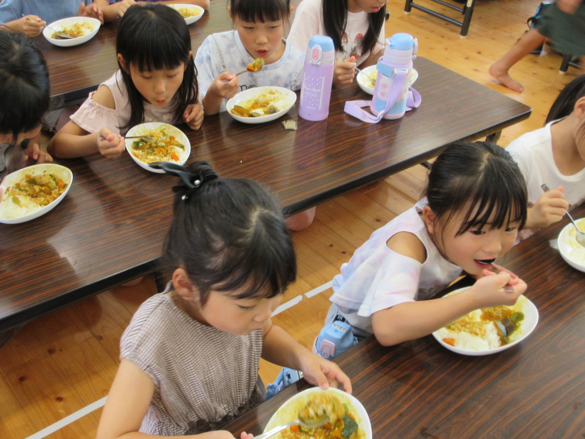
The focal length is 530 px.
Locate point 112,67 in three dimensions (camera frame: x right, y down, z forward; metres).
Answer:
(-0.74, -0.62, 2.16)

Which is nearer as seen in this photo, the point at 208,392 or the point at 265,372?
the point at 208,392

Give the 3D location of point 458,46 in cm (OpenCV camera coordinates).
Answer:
(137, -142, 448)

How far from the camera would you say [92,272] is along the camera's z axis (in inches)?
48.5

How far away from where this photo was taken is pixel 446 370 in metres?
1.07

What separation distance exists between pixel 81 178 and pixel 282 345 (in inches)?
32.6

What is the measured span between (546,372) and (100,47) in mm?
2130

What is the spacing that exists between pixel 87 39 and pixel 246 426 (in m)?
1.99

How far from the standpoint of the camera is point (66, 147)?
1605 mm

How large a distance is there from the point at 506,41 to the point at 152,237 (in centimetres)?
424

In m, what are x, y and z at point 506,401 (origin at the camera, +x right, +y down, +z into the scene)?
(0.41, 0.35, 1.02)

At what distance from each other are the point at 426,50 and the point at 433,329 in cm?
371

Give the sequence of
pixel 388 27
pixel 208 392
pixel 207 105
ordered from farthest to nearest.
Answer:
pixel 388 27, pixel 207 105, pixel 208 392

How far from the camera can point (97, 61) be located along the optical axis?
220 centimetres

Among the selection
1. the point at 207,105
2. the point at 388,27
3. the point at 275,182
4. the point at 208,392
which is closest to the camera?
the point at 208,392

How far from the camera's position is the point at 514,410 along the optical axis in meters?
1.01

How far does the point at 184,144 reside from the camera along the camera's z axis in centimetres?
169

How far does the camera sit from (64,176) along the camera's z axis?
1478 mm

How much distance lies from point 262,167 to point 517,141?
0.82 metres

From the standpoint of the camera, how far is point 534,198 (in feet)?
5.67

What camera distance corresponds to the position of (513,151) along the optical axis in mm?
1710

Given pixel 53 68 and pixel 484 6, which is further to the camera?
pixel 484 6

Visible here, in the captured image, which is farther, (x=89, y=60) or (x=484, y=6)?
(x=484, y=6)
